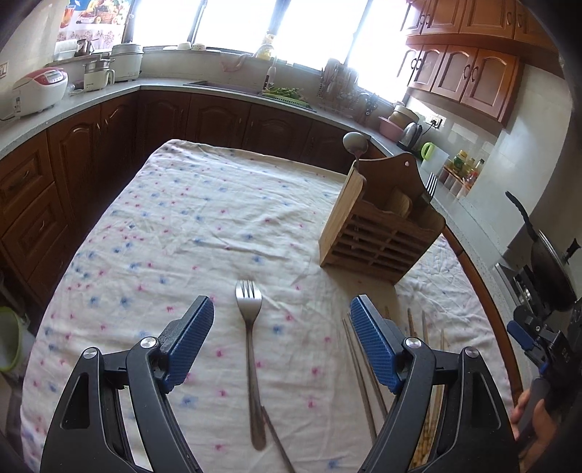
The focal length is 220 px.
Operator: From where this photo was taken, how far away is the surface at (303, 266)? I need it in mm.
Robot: ~301 millimeters.
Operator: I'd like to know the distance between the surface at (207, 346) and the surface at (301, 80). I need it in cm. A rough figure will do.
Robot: ~174 centimeters.
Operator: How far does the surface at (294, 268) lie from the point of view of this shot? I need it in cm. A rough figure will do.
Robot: ~29 centimeters.
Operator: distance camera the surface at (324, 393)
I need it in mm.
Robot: ~182 millimeters.
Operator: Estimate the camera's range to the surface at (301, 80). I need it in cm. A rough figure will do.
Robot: ~136 centimeters.
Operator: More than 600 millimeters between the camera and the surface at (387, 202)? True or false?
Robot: False.
